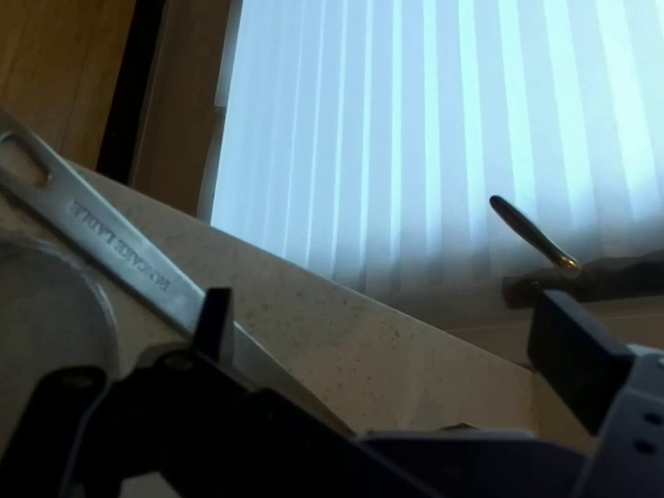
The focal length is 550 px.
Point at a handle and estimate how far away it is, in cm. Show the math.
Pixel: (519, 223)
Opposite edges: (489, 198), (581, 277)
Apparent size = sqrt((581 - 489)^2 + (277 - 198)^2) = 121 px
Real size ≈ 11.6 cm
Distance = focal length * real size / apparent size = 550 * 11.6 / 121 = 52.7 cm
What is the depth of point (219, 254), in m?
0.226
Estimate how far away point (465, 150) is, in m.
0.664
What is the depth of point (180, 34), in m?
1.315
